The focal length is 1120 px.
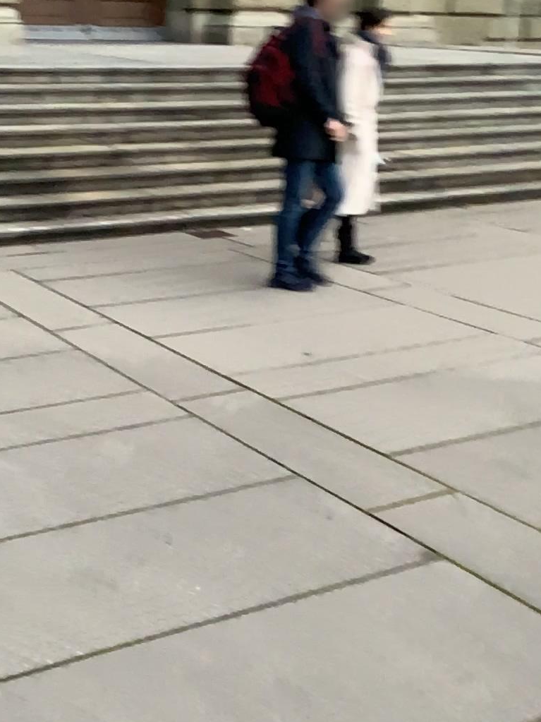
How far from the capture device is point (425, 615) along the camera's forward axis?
120 inches

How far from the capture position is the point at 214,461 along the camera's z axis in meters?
4.06

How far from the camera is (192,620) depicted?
2965 millimetres

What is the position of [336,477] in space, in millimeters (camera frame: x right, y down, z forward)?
(229, 411, 3976)

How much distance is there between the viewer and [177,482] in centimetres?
386

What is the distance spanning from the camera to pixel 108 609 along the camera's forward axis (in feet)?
9.81

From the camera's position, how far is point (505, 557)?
11.2 ft

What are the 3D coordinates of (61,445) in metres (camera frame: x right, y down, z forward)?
(-0.78, 0.32, 4.13)

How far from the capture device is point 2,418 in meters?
4.37

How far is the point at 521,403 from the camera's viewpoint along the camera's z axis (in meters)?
4.83

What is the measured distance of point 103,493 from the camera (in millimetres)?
3729
